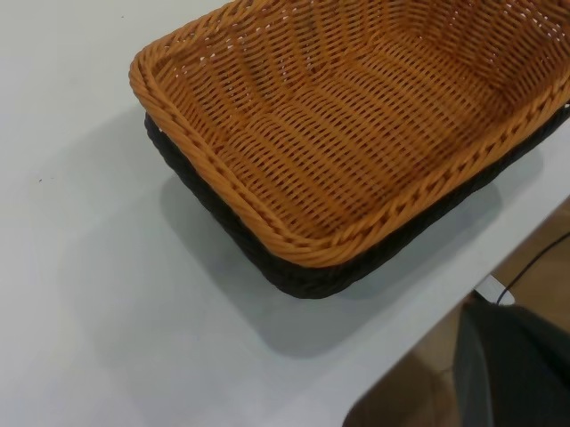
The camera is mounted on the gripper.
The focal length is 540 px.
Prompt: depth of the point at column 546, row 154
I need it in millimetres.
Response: roughly 531 millimetres

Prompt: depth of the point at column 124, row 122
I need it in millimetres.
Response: roughly 535 millimetres

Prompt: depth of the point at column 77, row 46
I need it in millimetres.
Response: roughly 596 millimetres

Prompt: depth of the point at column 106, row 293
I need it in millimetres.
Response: roughly 440 millimetres

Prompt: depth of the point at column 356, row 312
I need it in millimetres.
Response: roughly 438 millimetres

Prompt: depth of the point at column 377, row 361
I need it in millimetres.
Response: roughly 418 millimetres

